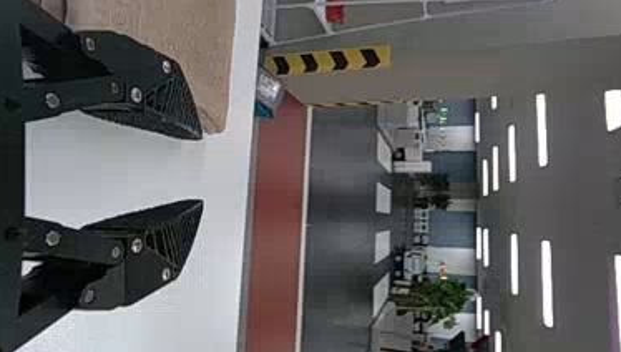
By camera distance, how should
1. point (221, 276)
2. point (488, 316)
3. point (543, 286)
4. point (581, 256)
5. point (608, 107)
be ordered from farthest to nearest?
point (488, 316), point (543, 286), point (581, 256), point (608, 107), point (221, 276)

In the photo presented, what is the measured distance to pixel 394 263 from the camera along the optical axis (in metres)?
8.633

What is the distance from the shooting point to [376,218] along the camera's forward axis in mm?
6433

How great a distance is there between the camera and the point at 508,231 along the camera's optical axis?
802.6 cm

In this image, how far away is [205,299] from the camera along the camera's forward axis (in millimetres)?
434

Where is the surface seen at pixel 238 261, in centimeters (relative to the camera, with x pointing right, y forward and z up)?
(-9.8, 49.8, -11.6)

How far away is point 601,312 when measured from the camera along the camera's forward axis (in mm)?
3541

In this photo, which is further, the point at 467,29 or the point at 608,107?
the point at 608,107

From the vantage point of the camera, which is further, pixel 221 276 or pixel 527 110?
pixel 527 110

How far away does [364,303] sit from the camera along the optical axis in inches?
216.45

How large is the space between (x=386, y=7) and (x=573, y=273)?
4.162m

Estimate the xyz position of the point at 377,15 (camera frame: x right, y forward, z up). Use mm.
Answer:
(394, 2066, 938)

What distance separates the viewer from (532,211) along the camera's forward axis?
6.121 meters

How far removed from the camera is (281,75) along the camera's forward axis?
231.2cm

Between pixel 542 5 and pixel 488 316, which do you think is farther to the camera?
pixel 488 316

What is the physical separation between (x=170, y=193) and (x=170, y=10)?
0.574 ft

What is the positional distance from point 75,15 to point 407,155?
892.3 centimetres

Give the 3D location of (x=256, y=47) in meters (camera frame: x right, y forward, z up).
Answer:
(-0.080, 0.536, 0.192)

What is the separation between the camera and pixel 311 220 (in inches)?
130.28

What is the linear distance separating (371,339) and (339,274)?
2.412 metres

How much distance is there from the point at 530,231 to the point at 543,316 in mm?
1509

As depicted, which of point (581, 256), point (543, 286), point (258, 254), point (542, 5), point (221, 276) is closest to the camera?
point (221, 276)

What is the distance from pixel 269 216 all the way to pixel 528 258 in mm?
5783
